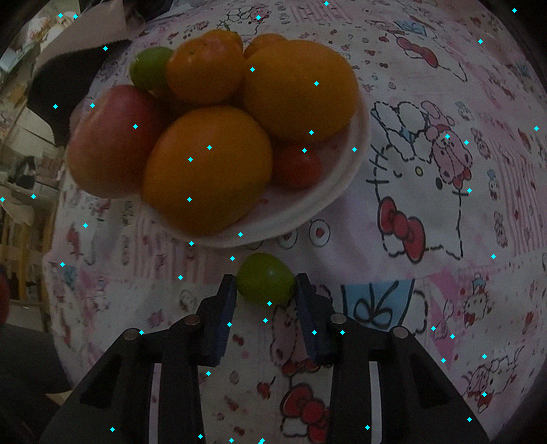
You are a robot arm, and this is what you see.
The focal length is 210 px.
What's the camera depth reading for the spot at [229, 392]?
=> 11.8 centimetres
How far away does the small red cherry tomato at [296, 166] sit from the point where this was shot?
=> 12.1 centimetres
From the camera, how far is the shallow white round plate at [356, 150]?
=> 11.7 centimetres
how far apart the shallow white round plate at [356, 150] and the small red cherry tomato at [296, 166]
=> 4.0 centimetres
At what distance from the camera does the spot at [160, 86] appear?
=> 9.5 centimetres
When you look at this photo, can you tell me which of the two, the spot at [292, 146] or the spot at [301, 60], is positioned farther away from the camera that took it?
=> the spot at [292, 146]
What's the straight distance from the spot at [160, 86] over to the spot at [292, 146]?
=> 9.2 centimetres
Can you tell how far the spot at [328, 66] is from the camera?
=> 8.8 centimetres
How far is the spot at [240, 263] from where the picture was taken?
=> 14.0 centimetres
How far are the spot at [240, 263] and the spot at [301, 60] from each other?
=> 13.2 centimetres
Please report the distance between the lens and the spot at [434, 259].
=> 10.5 centimetres
